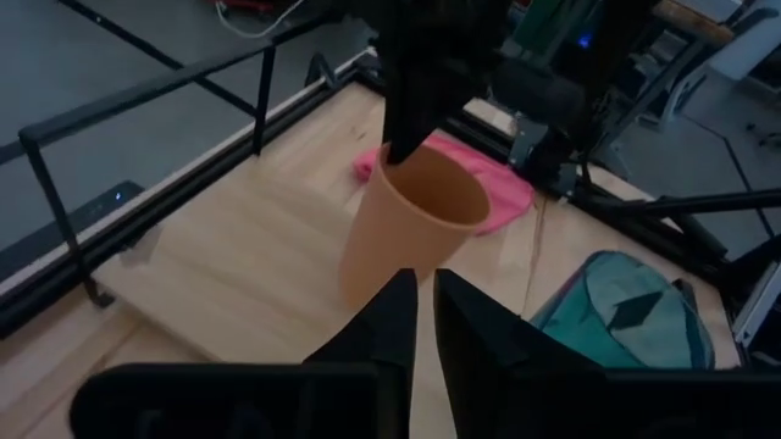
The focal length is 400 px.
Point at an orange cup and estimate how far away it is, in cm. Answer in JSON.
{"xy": [409, 232], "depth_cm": 24.8}
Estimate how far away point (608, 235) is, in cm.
67.2
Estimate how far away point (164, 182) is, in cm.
41.6
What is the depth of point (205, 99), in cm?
187.3
